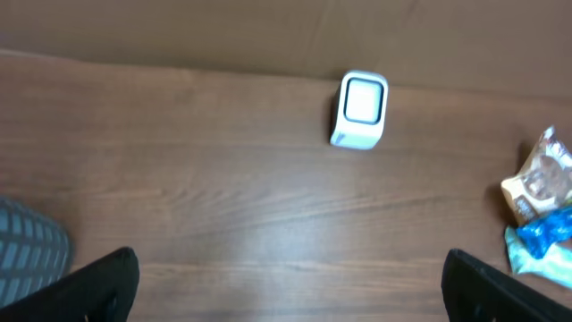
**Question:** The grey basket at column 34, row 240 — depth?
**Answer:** about 0.332 m

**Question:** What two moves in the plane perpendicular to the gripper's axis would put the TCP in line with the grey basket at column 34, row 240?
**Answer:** 0.294 m left, then 0.156 m down

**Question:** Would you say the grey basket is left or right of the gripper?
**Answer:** left

